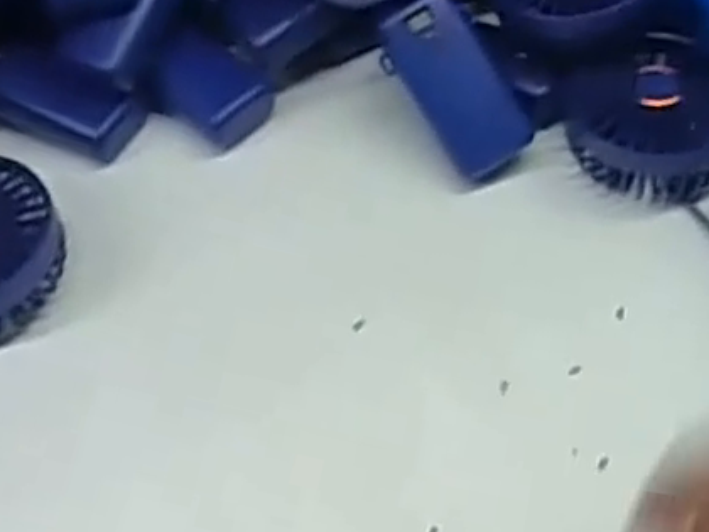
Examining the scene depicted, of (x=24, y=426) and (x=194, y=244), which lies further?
(x=194, y=244)

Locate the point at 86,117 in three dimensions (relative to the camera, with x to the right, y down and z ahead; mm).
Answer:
(-137, -76, 574)

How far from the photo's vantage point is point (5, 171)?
1.712 ft

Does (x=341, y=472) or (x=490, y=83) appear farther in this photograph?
(x=490, y=83)

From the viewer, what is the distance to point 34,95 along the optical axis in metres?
0.58

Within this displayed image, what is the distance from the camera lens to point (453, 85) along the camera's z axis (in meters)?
0.55

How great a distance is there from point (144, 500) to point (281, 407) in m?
0.07

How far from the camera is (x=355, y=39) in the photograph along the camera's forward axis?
1.987 ft

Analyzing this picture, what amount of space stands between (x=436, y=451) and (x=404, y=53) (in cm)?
19.6

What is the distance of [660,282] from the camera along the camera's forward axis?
20.94 inches

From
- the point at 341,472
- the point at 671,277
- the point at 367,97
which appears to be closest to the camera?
the point at 341,472

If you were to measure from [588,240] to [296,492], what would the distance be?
0.629 ft

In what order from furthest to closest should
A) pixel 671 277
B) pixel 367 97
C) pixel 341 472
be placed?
pixel 367 97 → pixel 671 277 → pixel 341 472

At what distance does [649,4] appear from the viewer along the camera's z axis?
1.750 feet

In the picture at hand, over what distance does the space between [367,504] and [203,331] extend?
11.3cm

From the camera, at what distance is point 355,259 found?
54.4 cm

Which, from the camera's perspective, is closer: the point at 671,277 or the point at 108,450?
the point at 108,450

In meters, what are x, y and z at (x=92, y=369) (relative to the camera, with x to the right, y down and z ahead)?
(-0.118, 0.046, 0.510)

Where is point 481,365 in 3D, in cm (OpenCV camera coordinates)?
(5.8, 4.5, 51.1)

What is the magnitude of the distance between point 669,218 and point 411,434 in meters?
0.18

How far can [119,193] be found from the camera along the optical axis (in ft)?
1.88

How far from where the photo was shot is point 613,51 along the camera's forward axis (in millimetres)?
544

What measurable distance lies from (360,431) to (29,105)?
23.9cm
